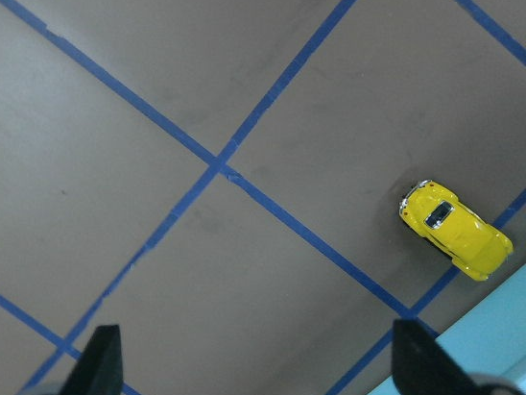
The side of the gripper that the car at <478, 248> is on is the right.
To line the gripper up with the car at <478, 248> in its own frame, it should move 209 millimeters to the right and 29 millimeters down.
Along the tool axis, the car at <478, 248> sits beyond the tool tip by 220 millimeters.
